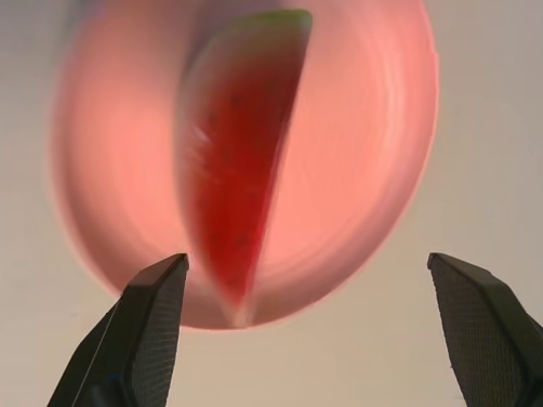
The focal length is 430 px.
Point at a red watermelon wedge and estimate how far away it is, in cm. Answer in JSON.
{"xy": [241, 146], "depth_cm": 21.0}
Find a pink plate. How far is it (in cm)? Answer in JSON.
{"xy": [365, 123], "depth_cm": 23.6}
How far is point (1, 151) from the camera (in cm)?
17.0
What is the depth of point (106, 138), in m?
0.183
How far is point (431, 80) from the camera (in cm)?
23.0
